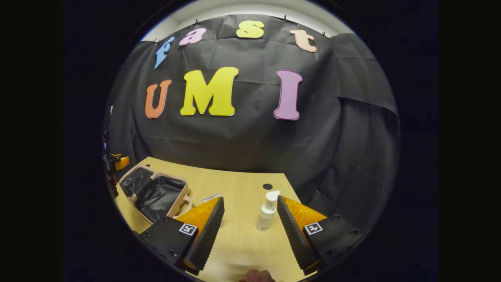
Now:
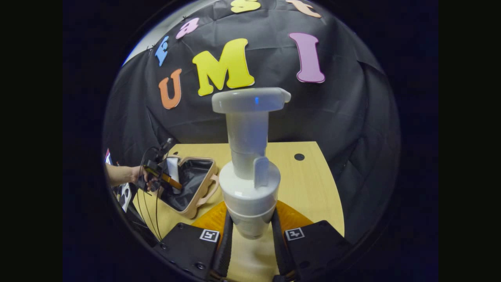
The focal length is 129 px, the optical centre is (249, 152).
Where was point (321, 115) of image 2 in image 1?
[291, 149]
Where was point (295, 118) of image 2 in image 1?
[266, 150]
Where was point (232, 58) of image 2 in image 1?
[220, 85]
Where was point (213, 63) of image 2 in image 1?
[202, 85]
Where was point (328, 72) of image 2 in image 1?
[303, 110]
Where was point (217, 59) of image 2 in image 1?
[206, 83]
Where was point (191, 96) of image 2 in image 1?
[173, 113]
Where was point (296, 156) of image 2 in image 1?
[264, 185]
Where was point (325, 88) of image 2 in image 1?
[298, 125]
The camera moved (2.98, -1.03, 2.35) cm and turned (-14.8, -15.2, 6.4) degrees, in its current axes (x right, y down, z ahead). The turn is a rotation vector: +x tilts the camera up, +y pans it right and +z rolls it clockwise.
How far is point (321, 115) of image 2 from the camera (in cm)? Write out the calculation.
Match in image 1: (291, 149)
Lens distortion: too large to triangulate
Depth: about 61.2 cm
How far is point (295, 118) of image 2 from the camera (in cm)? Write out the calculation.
Match in image 1: (266, 150)
Lens distortion: too large to triangulate
Depth: about 65.8 cm
